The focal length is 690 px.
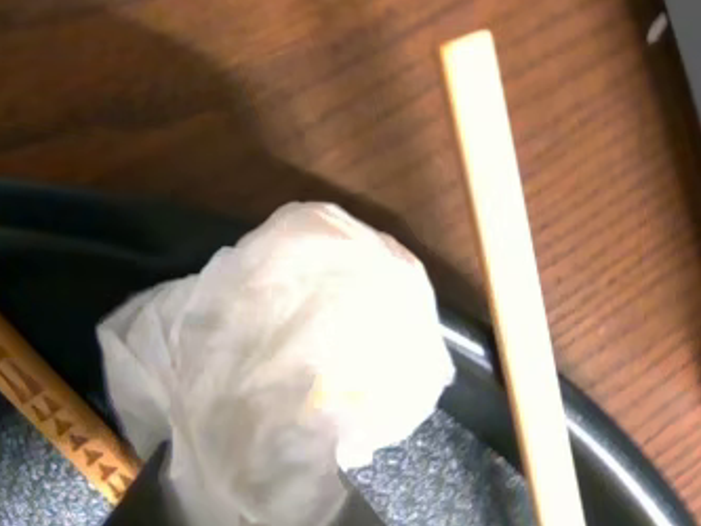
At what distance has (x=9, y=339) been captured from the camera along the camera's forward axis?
0.317 feet

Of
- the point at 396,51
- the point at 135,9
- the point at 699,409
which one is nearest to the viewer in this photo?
the point at 135,9

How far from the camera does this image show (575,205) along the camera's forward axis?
146 millimetres

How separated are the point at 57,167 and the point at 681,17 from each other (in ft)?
0.390

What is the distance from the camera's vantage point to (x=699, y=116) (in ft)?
0.487

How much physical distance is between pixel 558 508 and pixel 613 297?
50 millimetres

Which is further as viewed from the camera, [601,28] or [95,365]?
[601,28]

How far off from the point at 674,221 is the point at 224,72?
103 millimetres

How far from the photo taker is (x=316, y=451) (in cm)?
7.8

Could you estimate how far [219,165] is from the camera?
0.374 feet

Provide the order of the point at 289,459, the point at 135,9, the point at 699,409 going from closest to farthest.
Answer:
the point at 289,459
the point at 135,9
the point at 699,409

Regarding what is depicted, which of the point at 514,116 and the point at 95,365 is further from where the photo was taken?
the point at 514,116

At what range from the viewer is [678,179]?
156 millimetres

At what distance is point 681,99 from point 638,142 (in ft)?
0.044

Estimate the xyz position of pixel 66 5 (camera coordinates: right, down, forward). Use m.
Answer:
(-0.044, -0.040, 0.099)

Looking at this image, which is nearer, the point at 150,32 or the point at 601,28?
the point at 150,32

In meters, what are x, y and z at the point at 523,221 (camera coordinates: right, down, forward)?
(0.024, -0.006, 0.104)

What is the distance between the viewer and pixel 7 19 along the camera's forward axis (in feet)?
0.315

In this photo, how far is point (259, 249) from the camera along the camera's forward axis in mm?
85

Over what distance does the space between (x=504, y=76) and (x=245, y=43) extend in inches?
2.03

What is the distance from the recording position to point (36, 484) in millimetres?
106

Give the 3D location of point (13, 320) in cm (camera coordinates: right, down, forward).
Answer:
(-5.2, 0.9, 9.9)

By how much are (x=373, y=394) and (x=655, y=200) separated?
0.097 meters
